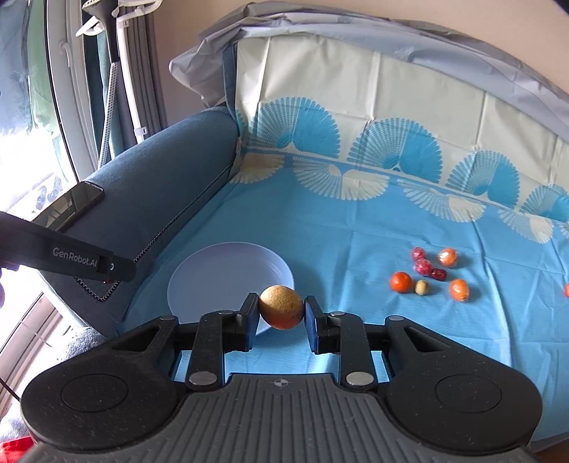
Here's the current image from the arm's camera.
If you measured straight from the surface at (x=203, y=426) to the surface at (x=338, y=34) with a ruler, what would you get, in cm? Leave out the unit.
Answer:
76.4
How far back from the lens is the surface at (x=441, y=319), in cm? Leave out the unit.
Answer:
36.8
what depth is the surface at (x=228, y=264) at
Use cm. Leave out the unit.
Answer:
45.7
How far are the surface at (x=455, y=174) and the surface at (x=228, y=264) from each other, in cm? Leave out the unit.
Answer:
66.0
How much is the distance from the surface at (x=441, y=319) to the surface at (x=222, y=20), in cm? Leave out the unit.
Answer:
92.5
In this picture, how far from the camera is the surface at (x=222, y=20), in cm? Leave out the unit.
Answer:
58.4
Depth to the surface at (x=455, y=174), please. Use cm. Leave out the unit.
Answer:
63.5
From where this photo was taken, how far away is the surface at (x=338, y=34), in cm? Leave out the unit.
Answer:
52.8
